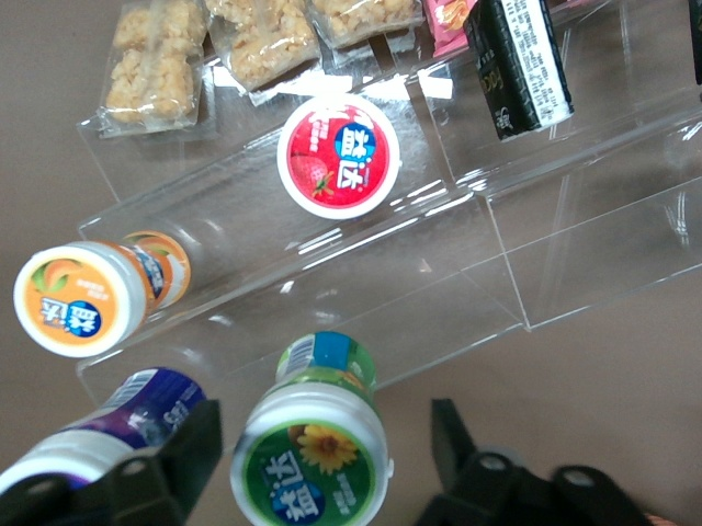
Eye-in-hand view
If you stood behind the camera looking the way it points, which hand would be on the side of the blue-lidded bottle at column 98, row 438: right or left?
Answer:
Left.
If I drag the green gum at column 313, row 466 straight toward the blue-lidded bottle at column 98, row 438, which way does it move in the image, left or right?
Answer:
Left.
